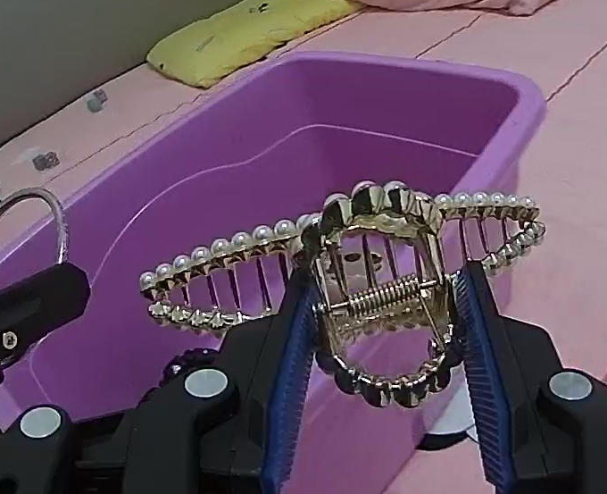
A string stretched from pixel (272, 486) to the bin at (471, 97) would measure 346 millimetres.
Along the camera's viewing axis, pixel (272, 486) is 72 millimetres out.
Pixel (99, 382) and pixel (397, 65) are 342 millimetres apart.
